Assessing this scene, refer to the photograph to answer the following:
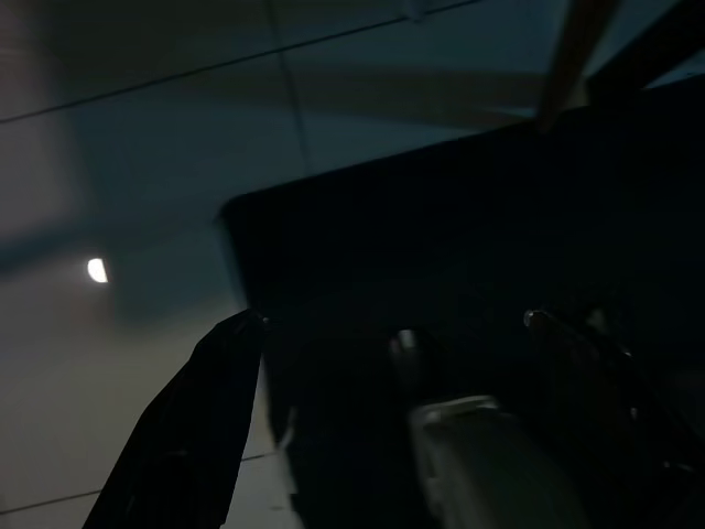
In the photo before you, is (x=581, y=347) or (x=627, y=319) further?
(x=627, y=319)

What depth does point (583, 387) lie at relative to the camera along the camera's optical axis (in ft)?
0.282

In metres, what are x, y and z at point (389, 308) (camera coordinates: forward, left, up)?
(0.662, -0.048, -0.069)

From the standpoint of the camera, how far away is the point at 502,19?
661 mm

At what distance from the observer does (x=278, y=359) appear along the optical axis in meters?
0.670

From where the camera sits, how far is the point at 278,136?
26.58 inches

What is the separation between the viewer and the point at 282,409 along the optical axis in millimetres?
669

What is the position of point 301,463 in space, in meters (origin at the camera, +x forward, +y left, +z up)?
(0.669, 0.083, -0.304)

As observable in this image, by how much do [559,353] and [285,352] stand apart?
603 mm

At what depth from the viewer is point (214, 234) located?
0.676m

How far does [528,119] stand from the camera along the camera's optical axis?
655mm

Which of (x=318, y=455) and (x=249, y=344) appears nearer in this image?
(x=249, y=344)

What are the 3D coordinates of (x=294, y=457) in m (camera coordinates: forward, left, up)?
(0.669, 0.093, -0.295)

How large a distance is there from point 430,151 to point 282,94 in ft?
0.783

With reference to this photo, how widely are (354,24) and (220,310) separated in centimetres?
47.4

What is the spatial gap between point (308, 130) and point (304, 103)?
1.68 inches

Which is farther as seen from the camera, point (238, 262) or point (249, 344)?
point (238, 262)

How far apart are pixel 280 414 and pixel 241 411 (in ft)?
2.036

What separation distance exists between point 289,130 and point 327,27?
167 millimetres

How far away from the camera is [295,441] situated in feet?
2.194

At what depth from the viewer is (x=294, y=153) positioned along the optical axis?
67.3 centimetres
